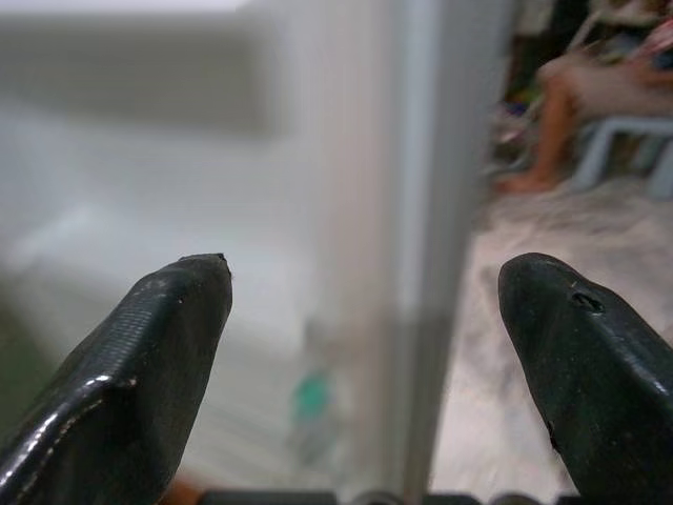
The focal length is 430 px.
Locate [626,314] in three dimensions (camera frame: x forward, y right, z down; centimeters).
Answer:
(6.9, 4.7, 1.0)

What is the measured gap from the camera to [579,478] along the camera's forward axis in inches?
2.84

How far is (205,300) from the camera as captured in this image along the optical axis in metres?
0.085

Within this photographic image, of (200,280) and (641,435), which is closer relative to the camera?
(641,435)

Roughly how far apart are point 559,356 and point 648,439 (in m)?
0.020

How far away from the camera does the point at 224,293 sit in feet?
0.322

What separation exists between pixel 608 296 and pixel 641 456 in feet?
0.084

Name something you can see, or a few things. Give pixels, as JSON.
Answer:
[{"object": "bottle", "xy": [311, 425]}, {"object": "green cap", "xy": [311, 398]}]

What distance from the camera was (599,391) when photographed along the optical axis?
6.7 centimetres

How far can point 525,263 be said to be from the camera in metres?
0.098

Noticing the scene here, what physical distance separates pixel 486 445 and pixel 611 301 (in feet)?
3.035

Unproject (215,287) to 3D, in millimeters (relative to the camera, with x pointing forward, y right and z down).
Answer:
(90, -26, 8)

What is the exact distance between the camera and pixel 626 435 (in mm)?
62

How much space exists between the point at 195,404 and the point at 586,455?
0.069 meters

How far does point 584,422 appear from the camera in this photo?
7.0 cm

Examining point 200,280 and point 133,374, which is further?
point 200,280

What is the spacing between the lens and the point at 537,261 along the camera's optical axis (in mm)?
95
